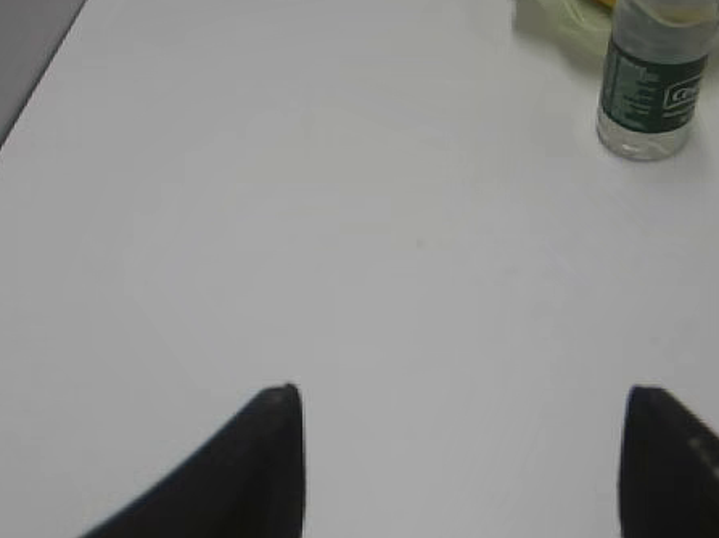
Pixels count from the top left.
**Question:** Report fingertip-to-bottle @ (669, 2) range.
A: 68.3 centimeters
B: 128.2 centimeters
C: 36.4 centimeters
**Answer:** C: 36.4 centimeters

